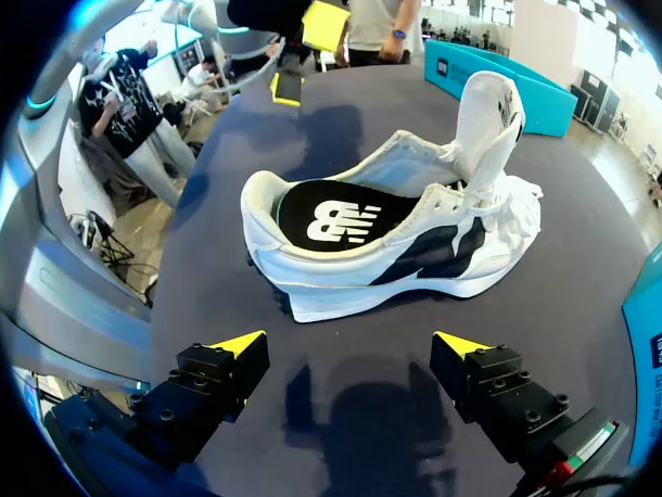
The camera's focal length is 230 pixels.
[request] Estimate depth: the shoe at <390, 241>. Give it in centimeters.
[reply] Roughly 12.5 centimeters
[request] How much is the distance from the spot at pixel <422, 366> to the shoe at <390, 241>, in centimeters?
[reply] Roughly 11.6 centimeters
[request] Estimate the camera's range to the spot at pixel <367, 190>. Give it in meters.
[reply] Roughly 0.171 meters
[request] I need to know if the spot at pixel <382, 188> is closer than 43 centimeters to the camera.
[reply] Yep
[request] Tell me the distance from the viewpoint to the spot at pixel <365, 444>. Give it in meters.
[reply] Roughly 0.132 meters
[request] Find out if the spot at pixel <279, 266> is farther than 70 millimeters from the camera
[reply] Yep
